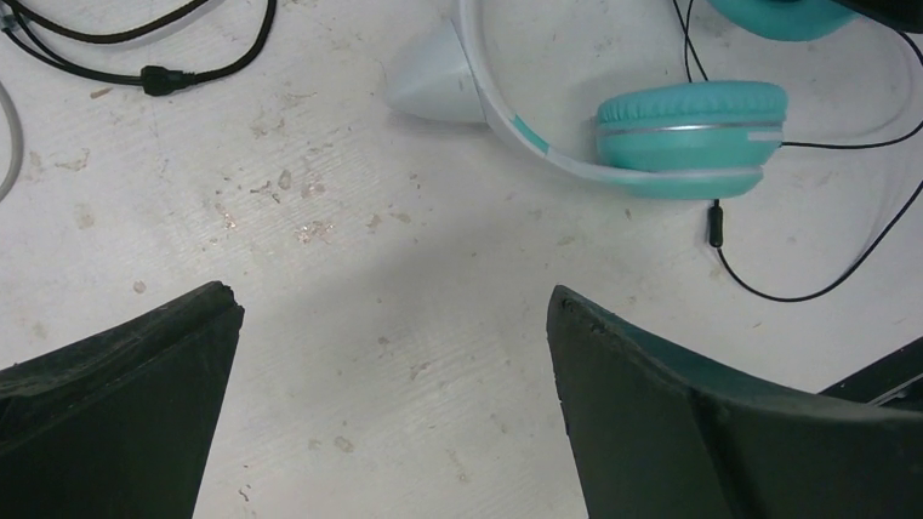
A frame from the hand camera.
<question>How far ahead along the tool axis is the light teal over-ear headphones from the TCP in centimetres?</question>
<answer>10.5</answer>
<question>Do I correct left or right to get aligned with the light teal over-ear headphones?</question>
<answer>right</answer>
